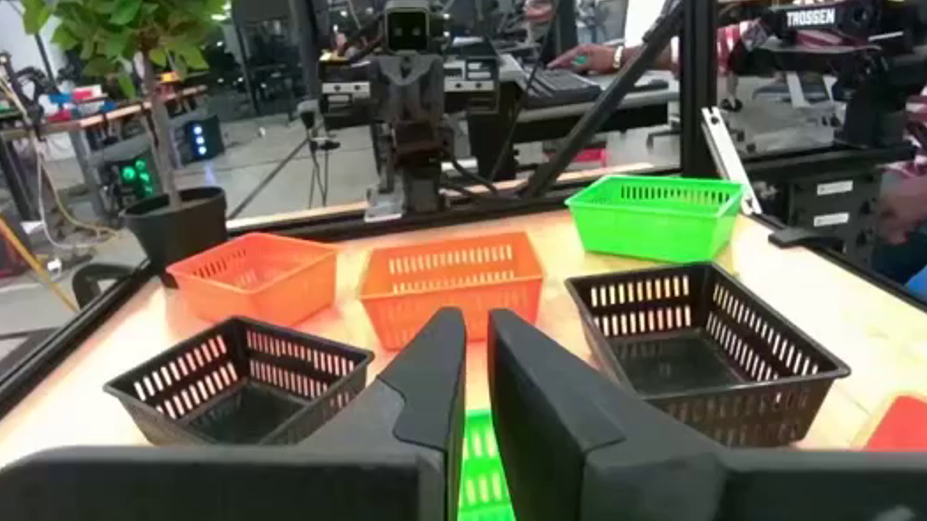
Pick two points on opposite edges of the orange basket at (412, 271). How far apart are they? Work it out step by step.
Actual size ≈ 14.1 cm
Opposite edges: (363, 301), (540, 281)
Size in the image = √((540 - 363)² + (301 - 281)²) = 178 px
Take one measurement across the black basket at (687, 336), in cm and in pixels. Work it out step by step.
Actual size ≈ 16.4 cm
Opposite edges: (605, 275), (808, 428)
Size in the image = √((808 - 605)² + (428 - 275)²) = 254 px
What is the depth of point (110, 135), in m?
4.85
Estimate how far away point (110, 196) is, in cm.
470.0
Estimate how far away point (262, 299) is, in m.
0.51
